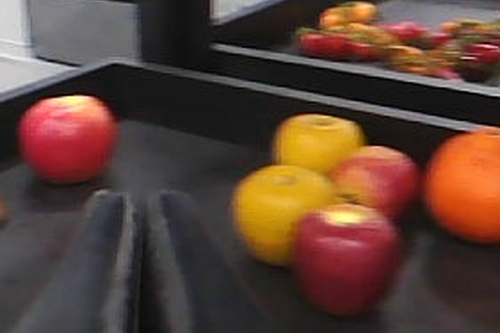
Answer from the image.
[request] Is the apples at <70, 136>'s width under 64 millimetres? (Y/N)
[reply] N
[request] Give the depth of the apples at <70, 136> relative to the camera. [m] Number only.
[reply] 0.859
